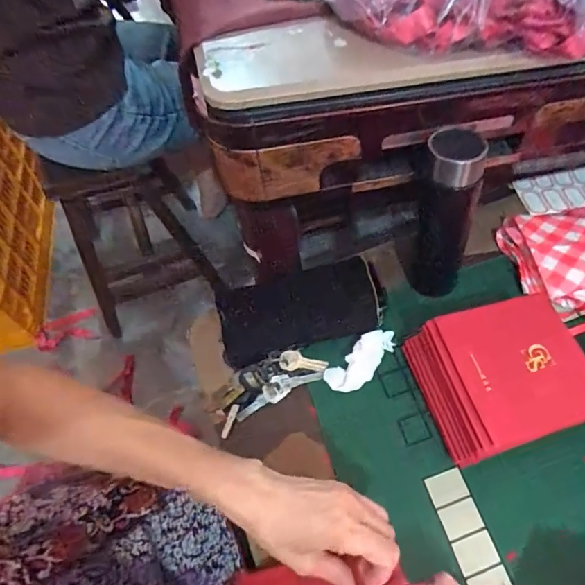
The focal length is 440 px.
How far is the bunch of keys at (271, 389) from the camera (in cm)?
50.8
